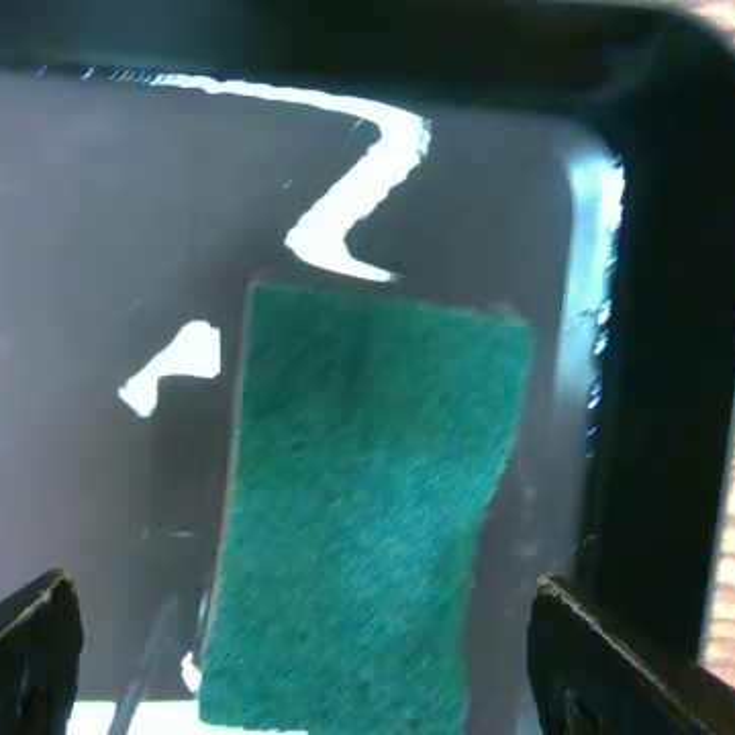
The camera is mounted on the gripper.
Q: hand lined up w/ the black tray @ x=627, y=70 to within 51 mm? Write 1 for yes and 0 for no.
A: 0
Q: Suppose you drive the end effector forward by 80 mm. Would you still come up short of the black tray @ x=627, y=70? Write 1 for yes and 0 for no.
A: 0
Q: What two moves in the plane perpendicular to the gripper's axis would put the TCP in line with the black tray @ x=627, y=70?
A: right: 61 mm; up: 70 mm
